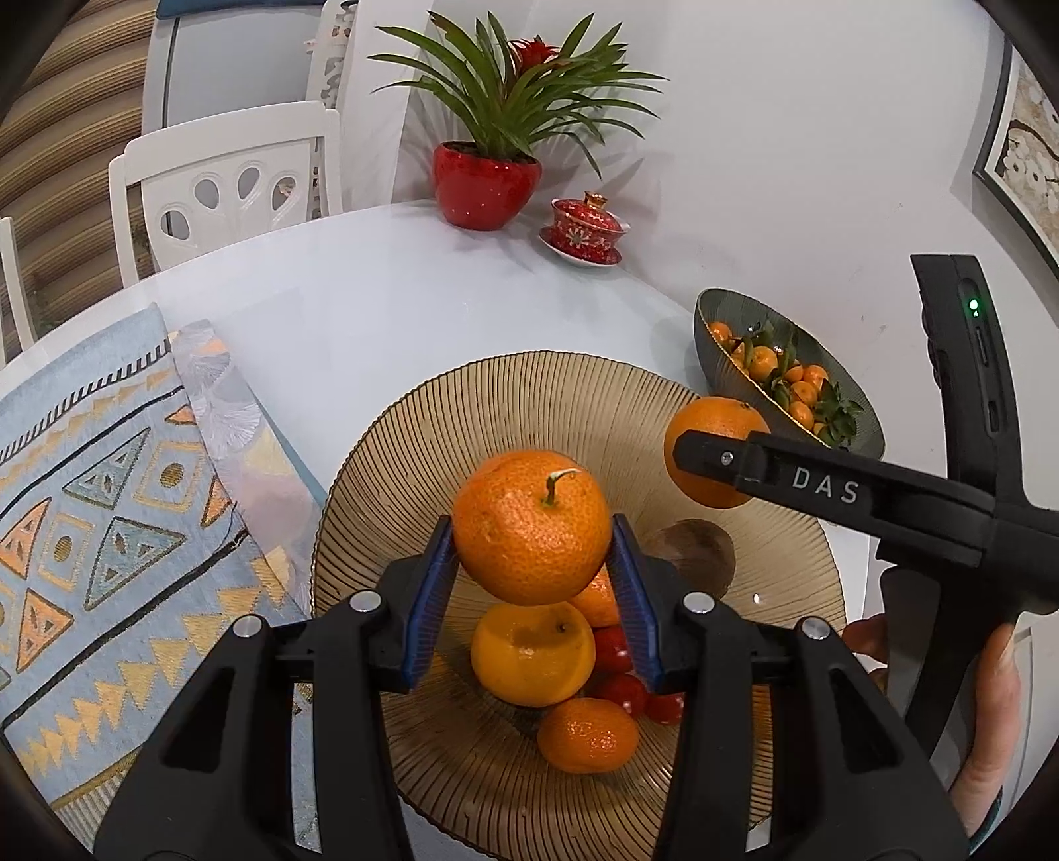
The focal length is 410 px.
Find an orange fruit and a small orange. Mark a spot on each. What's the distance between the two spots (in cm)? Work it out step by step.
Orange fruit: at (531, 518), depth ≈ 10.0 cm
Small orange: at (597, 602), depth ≈ 18.4 cm
Difference in the image plane ≈ 7.1 cm
Depth difference = 18.4 − 10.0 = 8.4 cm
Straight-line distance = √(difference in the image plane² + depth difference²) = √(7.1² + 8.4²) = 11.0 cm
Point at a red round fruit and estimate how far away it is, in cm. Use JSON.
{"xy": [612, 650], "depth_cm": 17.6}
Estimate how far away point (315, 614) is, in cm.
11.2
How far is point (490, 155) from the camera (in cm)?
45.8
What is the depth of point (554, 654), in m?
0.148
